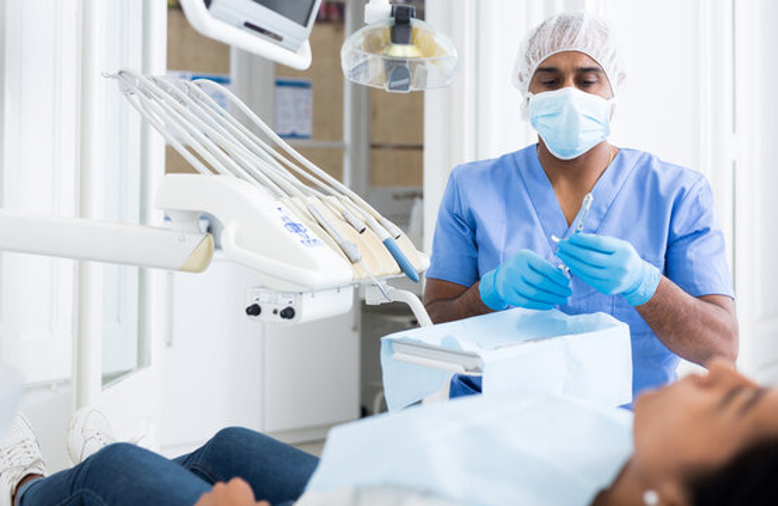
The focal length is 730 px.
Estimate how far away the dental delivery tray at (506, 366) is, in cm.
109.1
